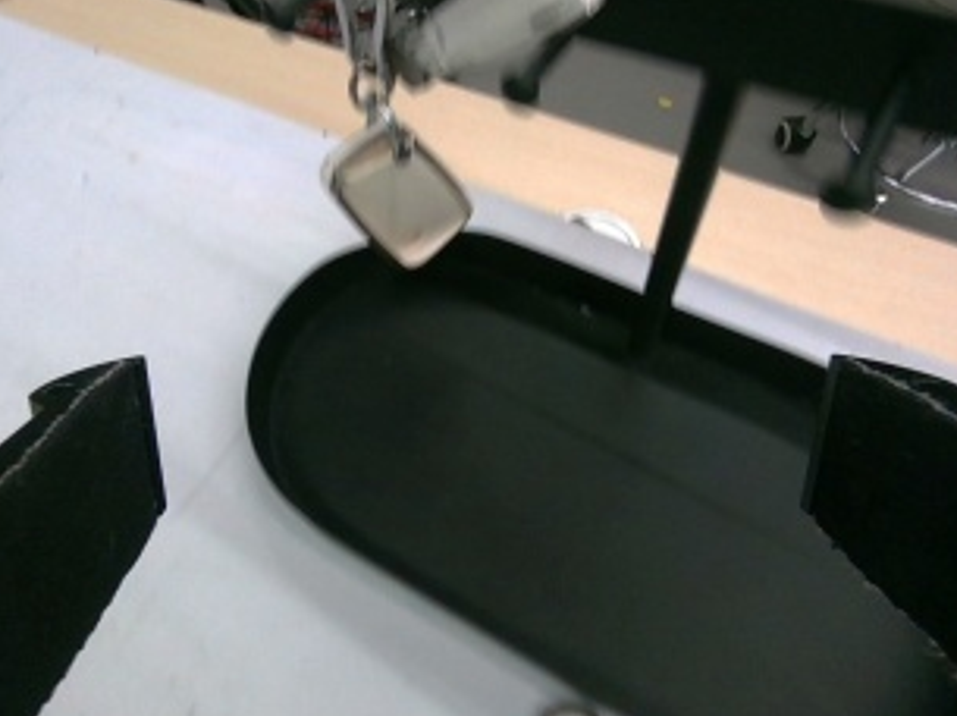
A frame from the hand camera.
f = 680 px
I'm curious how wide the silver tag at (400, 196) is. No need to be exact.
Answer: about 4cm
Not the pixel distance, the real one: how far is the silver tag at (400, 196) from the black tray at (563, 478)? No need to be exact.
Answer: about 13cm
